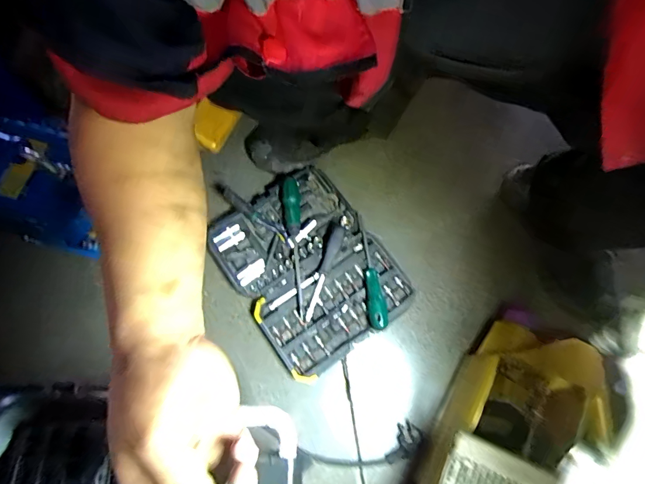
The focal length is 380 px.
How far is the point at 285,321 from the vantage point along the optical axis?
2.014 ft

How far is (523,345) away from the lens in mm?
527

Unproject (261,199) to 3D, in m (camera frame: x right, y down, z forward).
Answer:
(-0.109, -0.076, 0.677)

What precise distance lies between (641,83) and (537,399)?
0.54 metres

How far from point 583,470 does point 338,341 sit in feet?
1.30

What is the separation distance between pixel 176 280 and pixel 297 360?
36.0 centimetres

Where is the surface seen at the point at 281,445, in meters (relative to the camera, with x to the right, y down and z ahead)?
(-0.044, 0.219, 0.409)

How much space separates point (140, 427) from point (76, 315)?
52.2 cm

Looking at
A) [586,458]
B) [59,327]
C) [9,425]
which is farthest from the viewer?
[59,327]

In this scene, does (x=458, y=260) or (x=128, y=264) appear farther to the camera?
(x=458, y=260)

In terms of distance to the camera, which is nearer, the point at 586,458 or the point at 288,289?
the point at 586,458

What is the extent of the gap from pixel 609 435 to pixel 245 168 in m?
0.72

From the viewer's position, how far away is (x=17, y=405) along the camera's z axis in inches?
12.88

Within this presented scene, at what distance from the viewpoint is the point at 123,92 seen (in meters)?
0.29

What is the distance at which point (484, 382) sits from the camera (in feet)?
1.66

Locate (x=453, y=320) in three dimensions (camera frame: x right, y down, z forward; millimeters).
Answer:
(217, 130, 633)

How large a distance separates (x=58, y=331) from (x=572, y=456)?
2.281 ft

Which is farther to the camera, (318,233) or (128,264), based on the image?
(318,233)

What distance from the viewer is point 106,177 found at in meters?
0.29

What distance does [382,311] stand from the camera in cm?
59.6

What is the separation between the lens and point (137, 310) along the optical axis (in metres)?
0.26

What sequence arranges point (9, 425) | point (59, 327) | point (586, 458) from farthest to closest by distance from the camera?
1. point (59, 327)
2. point (9, 425)
3. point (586, 458)

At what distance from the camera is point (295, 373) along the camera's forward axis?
1.933ft
